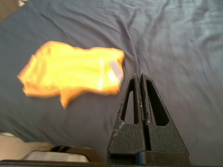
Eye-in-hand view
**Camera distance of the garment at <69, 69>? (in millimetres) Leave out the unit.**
471

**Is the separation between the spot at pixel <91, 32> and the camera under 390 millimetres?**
No.

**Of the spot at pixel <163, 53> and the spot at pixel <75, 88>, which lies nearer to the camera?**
spot at pixel <75, 88>

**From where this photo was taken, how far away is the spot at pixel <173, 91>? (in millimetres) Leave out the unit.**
418

